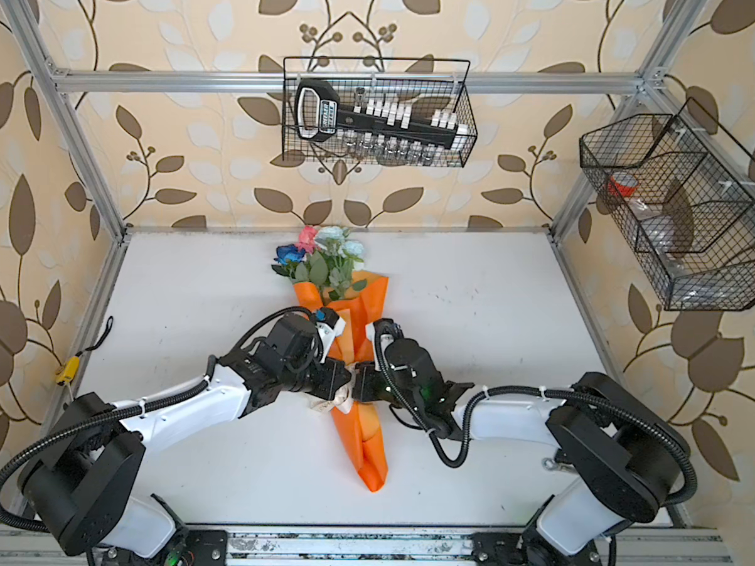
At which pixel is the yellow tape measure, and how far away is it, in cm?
(69, 371), 99.1 cm
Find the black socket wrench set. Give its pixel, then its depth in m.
(379, 123), 0.857 m
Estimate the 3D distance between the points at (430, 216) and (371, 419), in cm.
62.7
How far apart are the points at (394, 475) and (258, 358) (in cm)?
37.0
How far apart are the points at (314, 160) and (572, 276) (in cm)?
72.5
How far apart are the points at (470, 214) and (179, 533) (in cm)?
99.2
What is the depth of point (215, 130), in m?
1.034
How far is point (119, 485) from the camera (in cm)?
44.0
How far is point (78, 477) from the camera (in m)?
0.459
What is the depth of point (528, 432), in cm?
55.4
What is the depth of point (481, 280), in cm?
113.0
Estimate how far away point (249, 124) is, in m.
1.029
